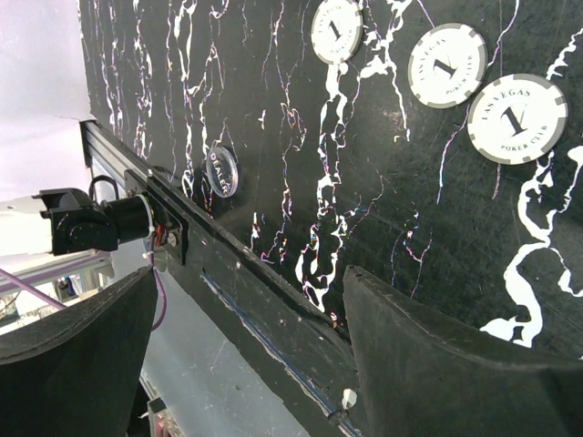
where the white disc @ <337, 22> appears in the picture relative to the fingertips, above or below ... above
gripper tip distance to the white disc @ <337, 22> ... 17.7 centimetres
